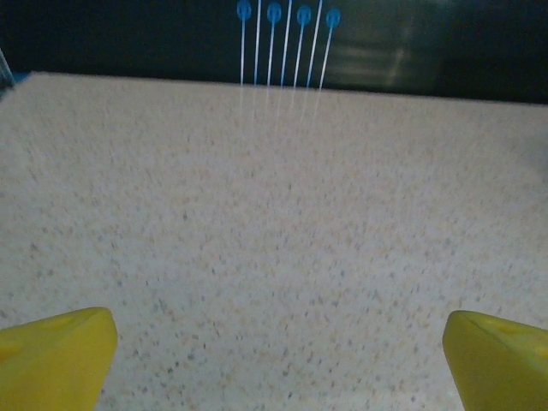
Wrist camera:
depth of the surface at 222,49 - 43.1 cm
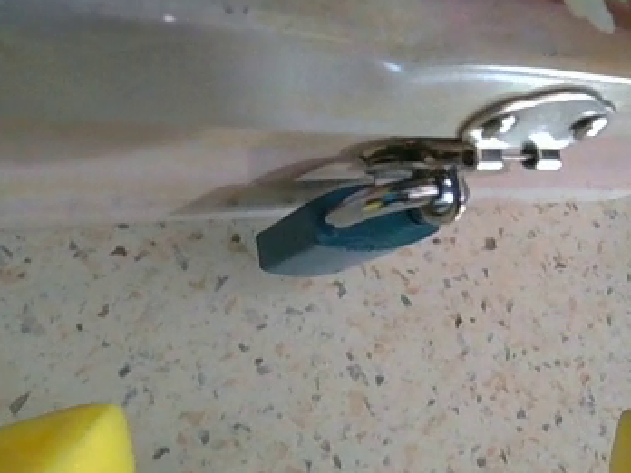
depth of the surface at 515,232 - 18.2 cm
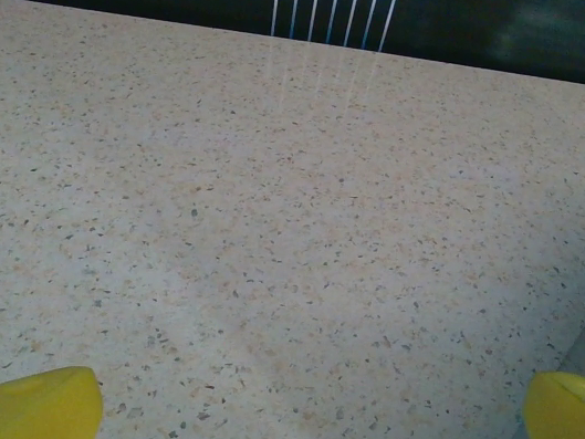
depth of the surface at 60,201 - 23.0 cm
